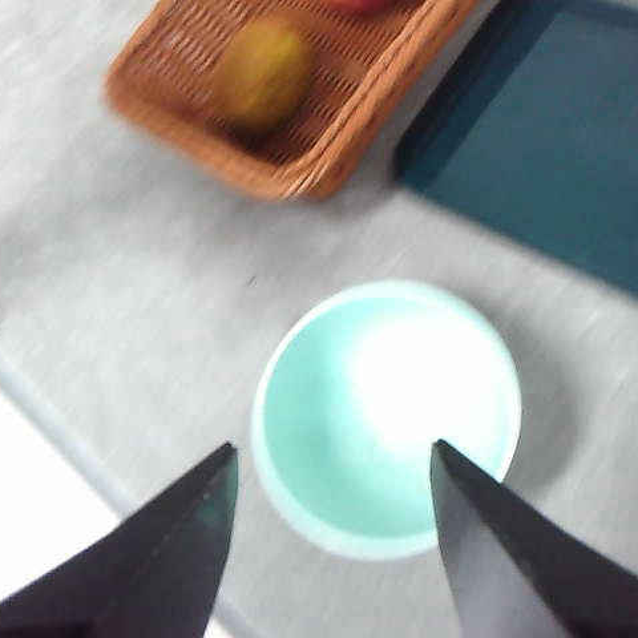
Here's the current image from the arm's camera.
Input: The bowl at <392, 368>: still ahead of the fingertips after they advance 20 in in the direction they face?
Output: no
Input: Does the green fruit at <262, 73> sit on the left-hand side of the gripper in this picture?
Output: yes
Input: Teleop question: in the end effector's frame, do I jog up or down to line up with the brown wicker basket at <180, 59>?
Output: It's up in the gripper's frame.
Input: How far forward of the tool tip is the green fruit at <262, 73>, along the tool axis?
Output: About 286 mm, forward only.
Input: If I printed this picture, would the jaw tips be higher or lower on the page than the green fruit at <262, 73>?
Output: In the picture, the jaw tips appear lower than the green fruit at <262, 73>.
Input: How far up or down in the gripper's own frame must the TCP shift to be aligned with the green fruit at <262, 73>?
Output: Move 78 mm up.
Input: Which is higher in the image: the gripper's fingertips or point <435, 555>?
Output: In the image, the gripper's fingertips appear higher than point <435, 555>.
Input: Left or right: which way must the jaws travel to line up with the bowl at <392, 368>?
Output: Right for the bowl at <392, 368>.
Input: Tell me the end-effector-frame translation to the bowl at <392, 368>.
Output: Move the gripper 33 mm right, 73 mm down and 190 mm forward.
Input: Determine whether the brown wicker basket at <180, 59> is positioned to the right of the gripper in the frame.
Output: no
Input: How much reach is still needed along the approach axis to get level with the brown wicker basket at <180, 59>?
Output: 354 mm ahead.
